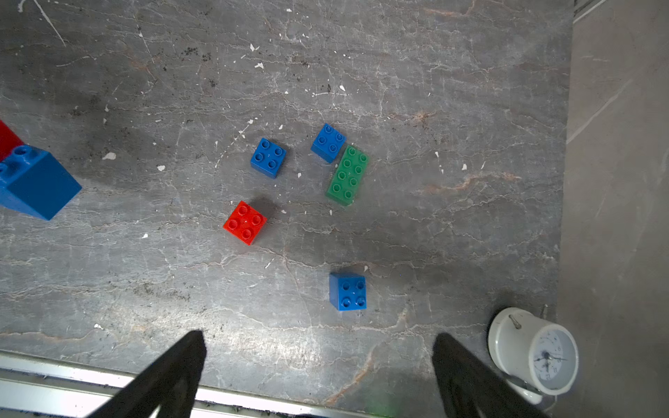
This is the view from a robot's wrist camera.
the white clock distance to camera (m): 0.268
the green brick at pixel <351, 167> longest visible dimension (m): 0.067
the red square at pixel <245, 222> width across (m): 0.032
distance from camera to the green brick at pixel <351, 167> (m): 0.290
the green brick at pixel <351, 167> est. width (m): 0.031
